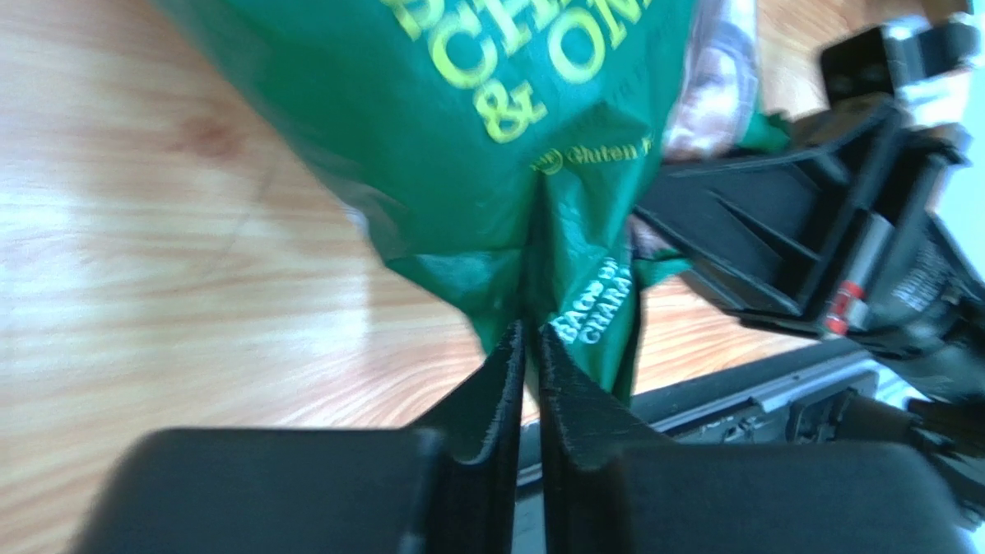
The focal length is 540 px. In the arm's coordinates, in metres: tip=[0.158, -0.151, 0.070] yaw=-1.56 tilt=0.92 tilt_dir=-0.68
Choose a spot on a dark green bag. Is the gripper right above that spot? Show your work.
Dark green bag: pixel (462, 84)
Going straight down, the gripper lands at: (417, 285)
Offset right in the image ≈ -0.032 m (as if seen from straight overhead; perspective puts the point's pixel right of the landing spot)
Offset up in the image ≈ 0.062 m
Image right, in the arm's axes = (cos(yaw), sin(yaw)) = (cos(-1.56), sin(-1.56)) = (0.011, -1.000)
Image up, in the arm's axes = (-sin(yaw), cos(yaw)) = (1.000, 0.011)
Move = offset right × image right + offset up × image up = -0.032 × (0.011, -1.000) + 0.062 × (1.000, 0.011) = (0.062, 0.033) m
New position = tip + move = (0.158, -0.151) + (0.062, 0.033) = (0.220, -0.118) m
Distance to move = √(0.062² + 0.033²) = 0.070 m
Lined up (within 0.02 m)? 0.070 ≥ 0.02, so no
